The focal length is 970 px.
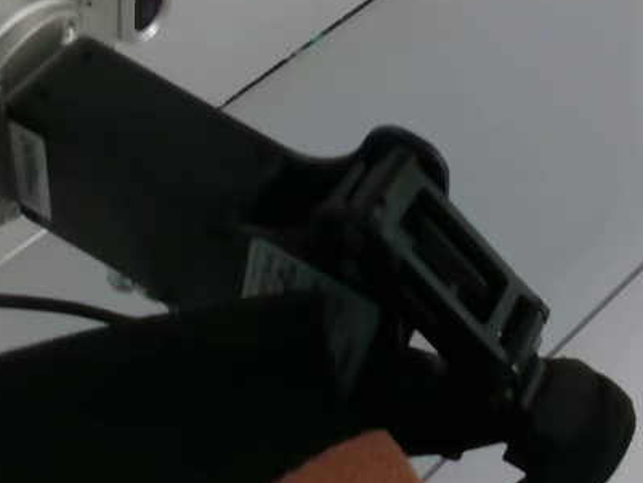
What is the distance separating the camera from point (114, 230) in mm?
242

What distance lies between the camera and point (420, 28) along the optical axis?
2.895 ft

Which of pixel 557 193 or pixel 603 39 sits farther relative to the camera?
pixel 603 39

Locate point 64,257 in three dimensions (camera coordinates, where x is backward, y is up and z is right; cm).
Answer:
(-81.3, -1.3, -21.0)

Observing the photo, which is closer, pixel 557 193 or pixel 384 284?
pixel 384 284

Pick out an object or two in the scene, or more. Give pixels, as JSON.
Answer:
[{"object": "black food bag", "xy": [72, 462]}]

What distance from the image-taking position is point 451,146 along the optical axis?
2.499 ft

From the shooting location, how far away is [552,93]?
767mm

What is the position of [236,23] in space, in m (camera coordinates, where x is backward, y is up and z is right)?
(-0.855, 0.192, -0.074)

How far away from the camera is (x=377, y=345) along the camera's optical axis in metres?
0.21

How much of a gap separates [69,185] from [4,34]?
3.8 centimetres

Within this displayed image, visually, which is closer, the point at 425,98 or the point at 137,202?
the point at 137,202

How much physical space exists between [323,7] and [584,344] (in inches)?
17.44

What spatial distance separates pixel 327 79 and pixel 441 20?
4.68 inches

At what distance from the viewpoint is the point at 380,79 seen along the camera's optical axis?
0.85 meters

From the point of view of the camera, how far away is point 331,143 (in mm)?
809

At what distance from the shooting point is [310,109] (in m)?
0.85
